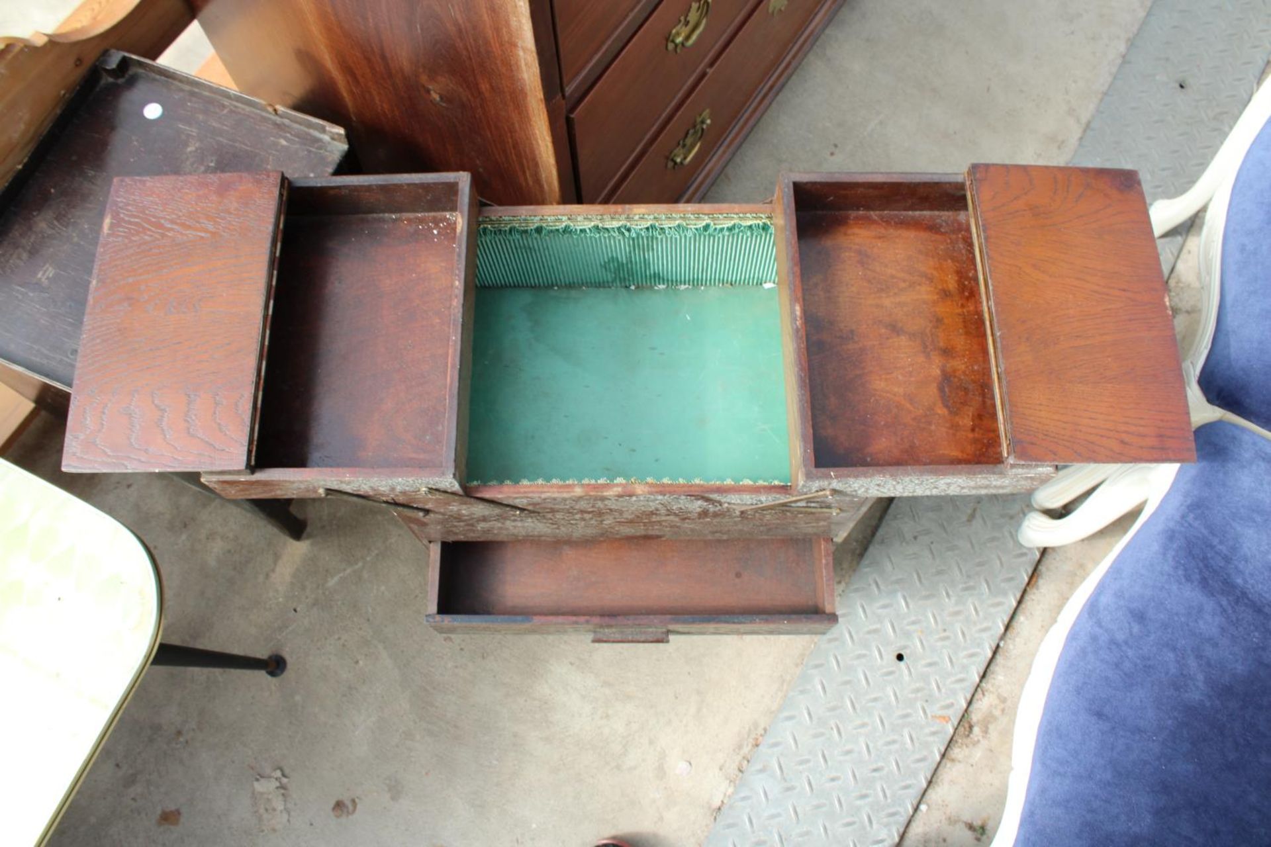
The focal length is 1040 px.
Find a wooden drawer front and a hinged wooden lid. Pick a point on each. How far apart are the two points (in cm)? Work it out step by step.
Wooden drawer front: pixel (633, 588), depth ≈ 98.3 cm
Hinged wooden lid: pixel (177, 324), depth ≈ 77.2 cm
Offset in the image plane ≈ 41.0 cm
Depth offset = 98.3 - 77.2 = 21.1 cm
Distance = √(offset in the image plane² + depth offset²) = √(41.0² + 21.1²) = 46.1 cm
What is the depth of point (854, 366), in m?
0.844
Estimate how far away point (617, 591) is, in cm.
98.4
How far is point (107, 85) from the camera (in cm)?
96.3
